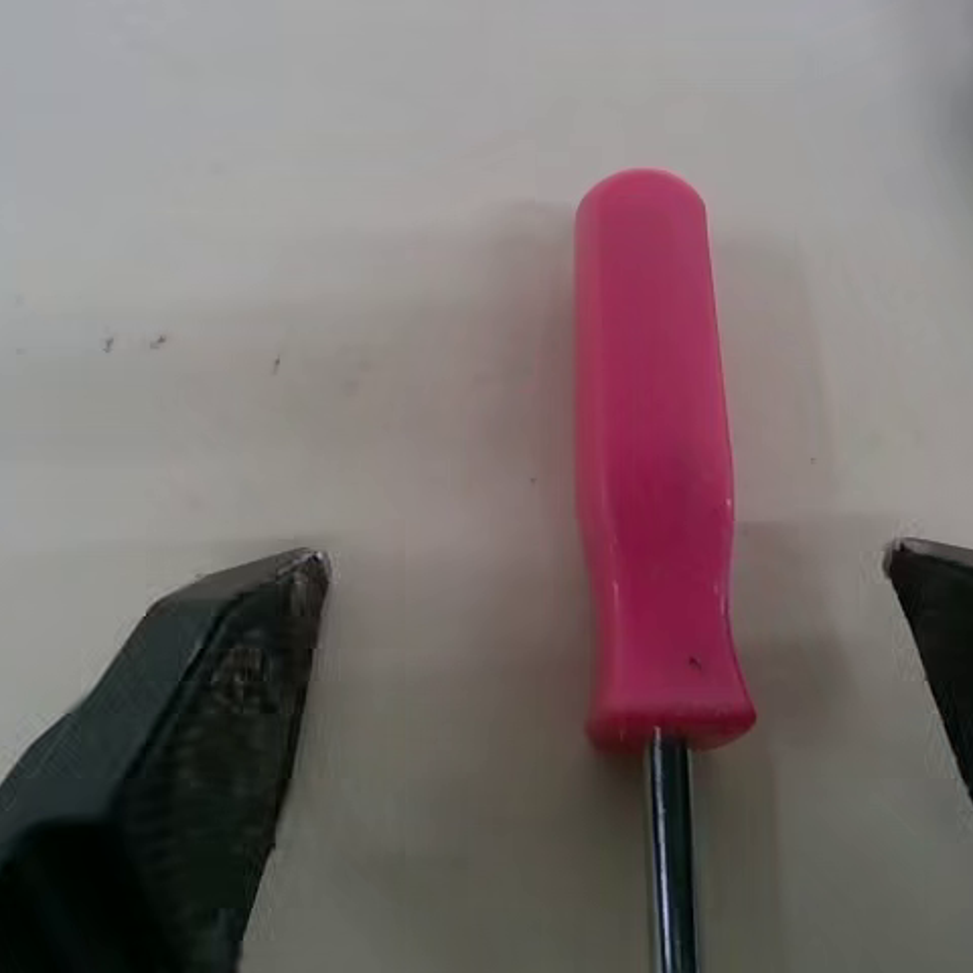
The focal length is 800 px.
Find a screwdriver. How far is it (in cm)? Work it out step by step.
Position in the image: (653, 457)
Edges: (590, 575), (728, 568)
Span in pixels = sqrt((728 - 590)**2 + (575 - 568)**2) = 138 px
Physical span ~ 1.6 cm
Depth = focal length * physical span / span in pixels = 800 * 1.6 / 138 = 9.3 cm
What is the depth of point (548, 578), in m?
0.103
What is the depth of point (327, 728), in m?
0.092
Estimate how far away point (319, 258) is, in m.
0.122
